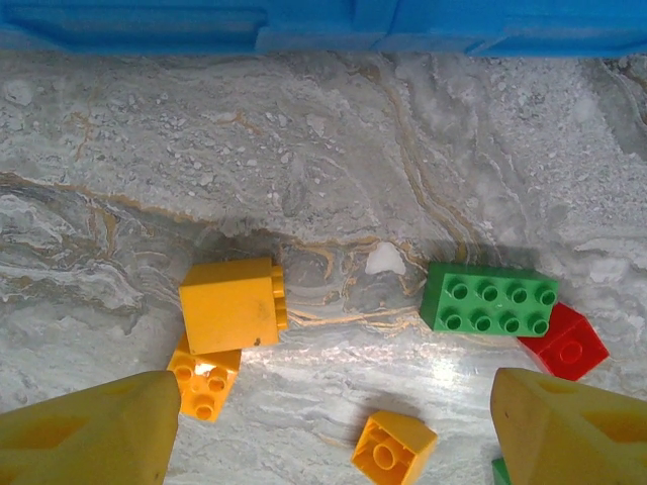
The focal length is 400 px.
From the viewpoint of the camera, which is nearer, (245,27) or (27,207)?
(245,27)

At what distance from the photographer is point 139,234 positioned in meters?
0.186

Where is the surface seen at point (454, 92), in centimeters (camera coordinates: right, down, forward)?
(6.0, -7.2, 18.9)

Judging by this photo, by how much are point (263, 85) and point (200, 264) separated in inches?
3.49

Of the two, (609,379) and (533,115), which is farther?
(609,379)

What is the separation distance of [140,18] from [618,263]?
0.260m

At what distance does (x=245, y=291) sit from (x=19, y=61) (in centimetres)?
13.3

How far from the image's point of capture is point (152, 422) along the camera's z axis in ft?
0.266

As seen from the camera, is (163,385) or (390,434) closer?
(163,385)

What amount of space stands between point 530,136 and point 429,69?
63 millimetres

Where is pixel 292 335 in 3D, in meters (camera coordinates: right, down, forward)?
(-0.019, 0.049, 0.209)

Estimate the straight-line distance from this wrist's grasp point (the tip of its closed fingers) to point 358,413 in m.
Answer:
0.149

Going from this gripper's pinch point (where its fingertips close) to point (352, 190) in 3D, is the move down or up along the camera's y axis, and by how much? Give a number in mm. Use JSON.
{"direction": "up", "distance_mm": 61}

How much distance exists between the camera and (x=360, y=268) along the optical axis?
0.205 meters

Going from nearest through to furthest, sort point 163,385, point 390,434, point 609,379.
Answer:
point 163,385
point 390,434
point 609,379

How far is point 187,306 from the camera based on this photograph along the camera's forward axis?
165mm

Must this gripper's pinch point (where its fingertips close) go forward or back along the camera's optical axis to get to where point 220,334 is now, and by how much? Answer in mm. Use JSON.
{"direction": "forward", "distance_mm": 77}

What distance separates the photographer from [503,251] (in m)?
0.214

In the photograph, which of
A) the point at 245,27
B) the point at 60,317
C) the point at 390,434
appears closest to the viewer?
the point at 245,27

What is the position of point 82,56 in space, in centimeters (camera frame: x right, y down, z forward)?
(-10.3, -7.8, 16.4)

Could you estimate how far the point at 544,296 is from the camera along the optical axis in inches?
7.91

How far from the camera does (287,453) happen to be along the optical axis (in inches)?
8.94

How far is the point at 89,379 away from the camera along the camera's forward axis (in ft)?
0.655

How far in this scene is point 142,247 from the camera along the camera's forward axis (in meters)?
0.187

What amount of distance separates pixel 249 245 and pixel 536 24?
0.145 meters

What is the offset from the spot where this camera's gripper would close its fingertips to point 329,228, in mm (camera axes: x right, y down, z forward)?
(-1, -42, 105)

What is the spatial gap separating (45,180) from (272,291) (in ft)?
0.370
